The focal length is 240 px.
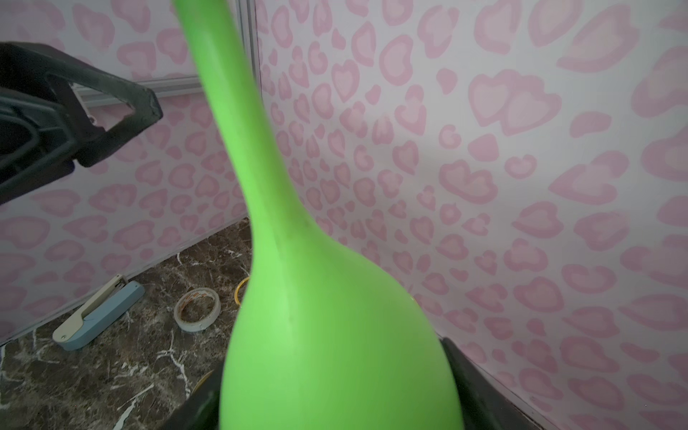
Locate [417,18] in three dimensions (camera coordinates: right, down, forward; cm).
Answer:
(12.2, -29.9, 38.8)

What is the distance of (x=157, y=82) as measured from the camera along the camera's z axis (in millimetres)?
507

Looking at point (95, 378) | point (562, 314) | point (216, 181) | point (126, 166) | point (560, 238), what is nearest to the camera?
point (560, 238)

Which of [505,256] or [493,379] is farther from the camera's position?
[505,256]

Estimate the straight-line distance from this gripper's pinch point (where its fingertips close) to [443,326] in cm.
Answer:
61.1

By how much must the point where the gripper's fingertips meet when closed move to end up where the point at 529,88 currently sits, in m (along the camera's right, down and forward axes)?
(0.264, -0.218, 0.243)

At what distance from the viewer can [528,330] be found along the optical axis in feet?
1.548

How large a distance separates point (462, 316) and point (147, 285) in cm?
76.8

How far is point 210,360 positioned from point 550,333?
1.930ft

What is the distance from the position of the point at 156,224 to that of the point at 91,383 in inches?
13.90

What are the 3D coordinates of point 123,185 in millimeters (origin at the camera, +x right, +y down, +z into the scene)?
(-516, -69, 569)

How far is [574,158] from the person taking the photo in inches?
13.22

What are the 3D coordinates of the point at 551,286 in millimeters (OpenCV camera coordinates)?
(362, 112, 416)

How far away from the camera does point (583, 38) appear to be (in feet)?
0.950

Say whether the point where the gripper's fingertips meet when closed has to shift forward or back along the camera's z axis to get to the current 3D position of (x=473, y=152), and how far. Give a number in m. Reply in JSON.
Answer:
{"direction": "forward", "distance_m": 0.318}

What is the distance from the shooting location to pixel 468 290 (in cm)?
52.2

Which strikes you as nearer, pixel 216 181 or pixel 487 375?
pixel 487 375

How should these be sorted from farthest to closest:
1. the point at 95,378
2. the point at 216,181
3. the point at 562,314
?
the point at 216,181 → the point at 95,378 → the point at 562,314

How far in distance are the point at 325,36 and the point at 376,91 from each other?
0.515 feet

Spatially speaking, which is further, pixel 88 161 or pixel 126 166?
pixel 126 166

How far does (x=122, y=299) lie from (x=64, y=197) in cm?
23.2

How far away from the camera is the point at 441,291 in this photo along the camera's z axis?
571 millimetres

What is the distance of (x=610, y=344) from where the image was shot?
39.3 centimetres

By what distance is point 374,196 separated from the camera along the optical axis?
584mm

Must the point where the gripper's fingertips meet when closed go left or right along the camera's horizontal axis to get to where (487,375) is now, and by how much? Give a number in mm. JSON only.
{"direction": "right", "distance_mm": 51}

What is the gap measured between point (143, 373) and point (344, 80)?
68.6 cm

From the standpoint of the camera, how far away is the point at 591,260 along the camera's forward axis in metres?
0.367
